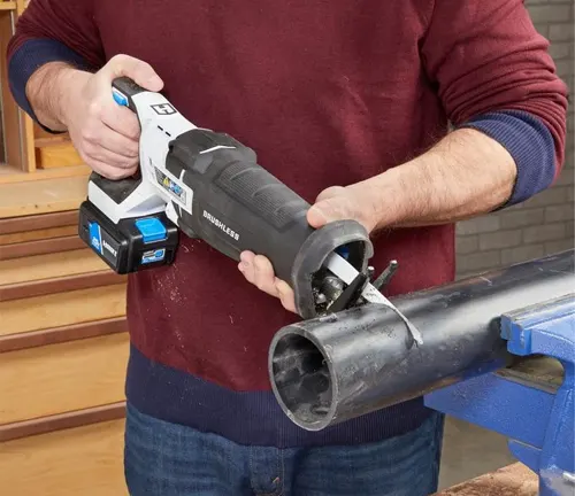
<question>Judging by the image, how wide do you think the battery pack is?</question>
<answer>The width across the battery pack works out to 0.06 metres.</answer>
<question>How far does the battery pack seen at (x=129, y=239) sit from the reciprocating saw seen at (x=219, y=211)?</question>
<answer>The battery pack seen at (x=129, y=239) lies at a distance from the reciprocating saw seen at (x=219, y=211) of about 0.21 metres.</answer>
